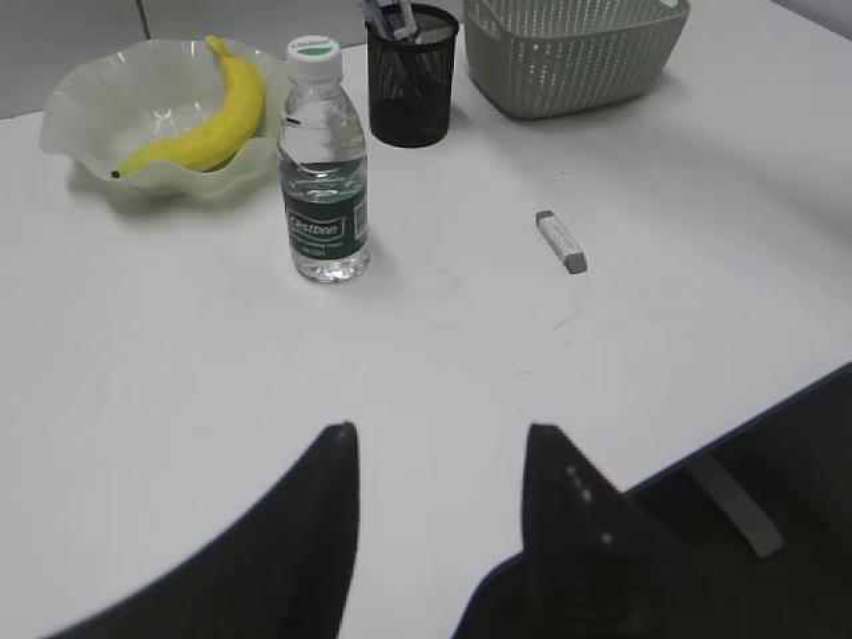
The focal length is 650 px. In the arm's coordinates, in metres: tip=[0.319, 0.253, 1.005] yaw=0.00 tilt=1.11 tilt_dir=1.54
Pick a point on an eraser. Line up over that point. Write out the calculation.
Eraser: pixel (559, 240)
Where the gripper would land: below the picture
Offset right in the picture ≈ 0.117 m
Offset up in the picture ≈ 0.326 m
Picture right, in the arm's axes = (cos(yaw), sin(yaw)) = (cos(0.00), sin(0.00)) = (1.000, 0.000)
Picture up, in the arm's axes = (-sin(yaw), cos(yaw)) = (0.000, 1.000)
Move = offset right * picture right + offset up * picture up = 0.117 * (1.000, 0.000) + 0.326 * (0.000, 1.000) = (0.117, 0.326) m
Target = tip + move = (0.319, 0.253) + (0.117, 0.326) = (0.436, 0.579) m
Distance to move = sqrt(0.117^2 + 0.326^2) = 0.346 m
Lined up to begin with (within 0.02 m)? 0.346 >= 0.02, so no
